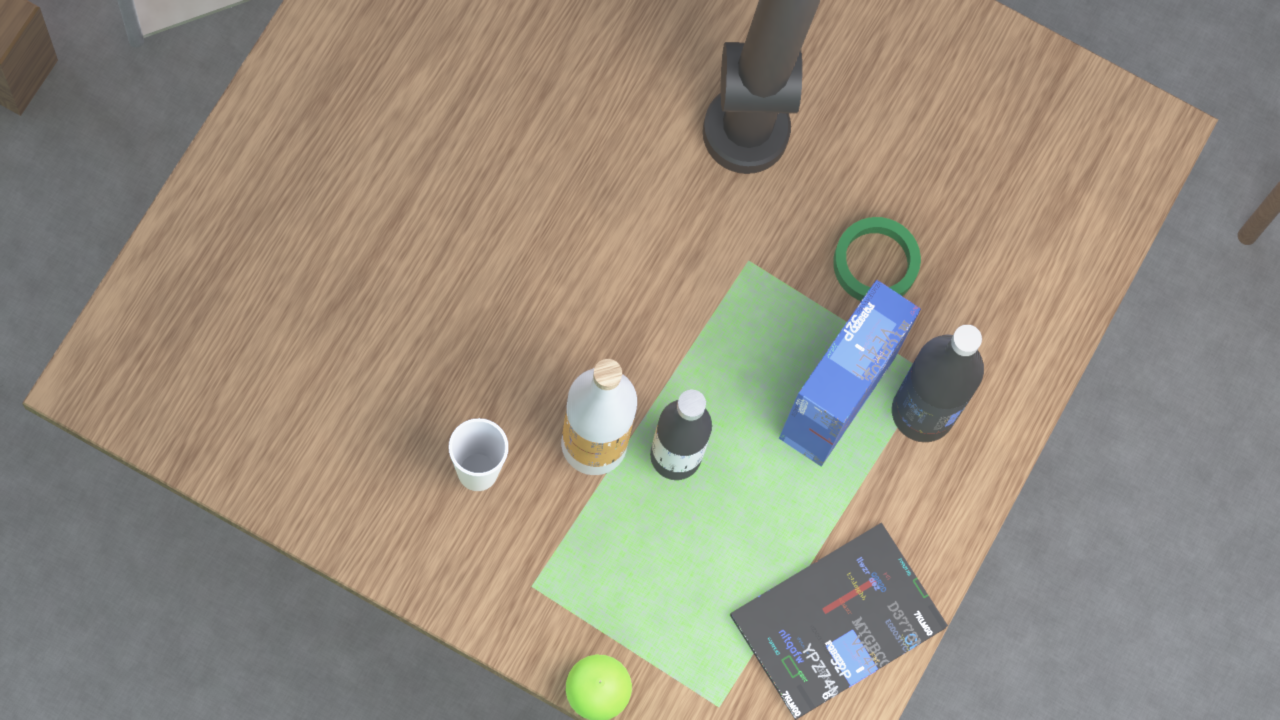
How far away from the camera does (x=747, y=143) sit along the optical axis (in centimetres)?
342.7

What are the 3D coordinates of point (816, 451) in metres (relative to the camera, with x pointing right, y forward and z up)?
(0.202, 3.332, -0.104)

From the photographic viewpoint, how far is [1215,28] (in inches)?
169.95

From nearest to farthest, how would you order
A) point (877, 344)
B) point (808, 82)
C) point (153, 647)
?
1. point (877, 344)
2. point (808, 82)
3. point (153, 647)

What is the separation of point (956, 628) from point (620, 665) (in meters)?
0.921

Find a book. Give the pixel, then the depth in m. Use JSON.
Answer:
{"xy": [838, 621], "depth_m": 3.310}

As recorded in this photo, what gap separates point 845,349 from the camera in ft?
10.511

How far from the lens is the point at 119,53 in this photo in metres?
4.198

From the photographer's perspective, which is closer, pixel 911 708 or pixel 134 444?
pixel 134 444

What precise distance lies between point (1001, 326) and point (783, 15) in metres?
0.617

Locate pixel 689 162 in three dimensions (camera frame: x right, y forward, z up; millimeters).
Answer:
(59, 3468, 235)

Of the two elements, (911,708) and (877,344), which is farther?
(911,708)

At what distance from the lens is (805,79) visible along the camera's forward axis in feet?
11.503

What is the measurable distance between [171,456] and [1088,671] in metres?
1.392

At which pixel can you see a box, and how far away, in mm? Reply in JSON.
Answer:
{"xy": [848, 373], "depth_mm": 3196}

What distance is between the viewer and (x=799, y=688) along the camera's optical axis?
3.286 meters

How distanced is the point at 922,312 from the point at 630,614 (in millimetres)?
502

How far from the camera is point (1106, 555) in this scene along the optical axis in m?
4.085

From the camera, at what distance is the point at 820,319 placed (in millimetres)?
3423
